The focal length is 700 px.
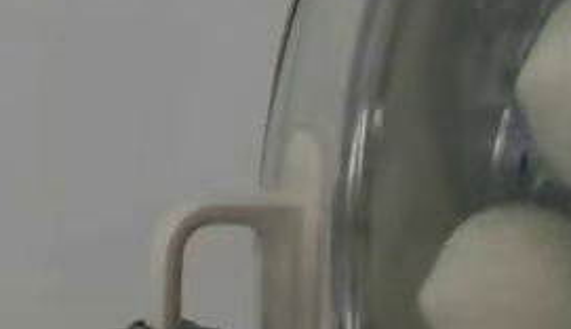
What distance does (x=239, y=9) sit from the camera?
532mm

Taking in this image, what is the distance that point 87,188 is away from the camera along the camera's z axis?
0.50 meters

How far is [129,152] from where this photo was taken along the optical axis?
0.51 meters

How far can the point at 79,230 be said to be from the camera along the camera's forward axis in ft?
1.64

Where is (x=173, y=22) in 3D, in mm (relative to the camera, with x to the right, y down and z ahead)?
(-86, -107, 521)

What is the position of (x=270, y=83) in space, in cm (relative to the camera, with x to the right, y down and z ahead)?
(-1.4, -6.1, 53.5)

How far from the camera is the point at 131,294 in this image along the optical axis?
1.665 feet

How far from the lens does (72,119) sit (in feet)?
1.65

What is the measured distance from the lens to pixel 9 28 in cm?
49.4

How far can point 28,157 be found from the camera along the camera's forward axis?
49.4 cm

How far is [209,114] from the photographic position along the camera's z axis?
0.53 metres

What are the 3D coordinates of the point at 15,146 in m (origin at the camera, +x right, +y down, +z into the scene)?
(-0.201, -0.014, 0.492)
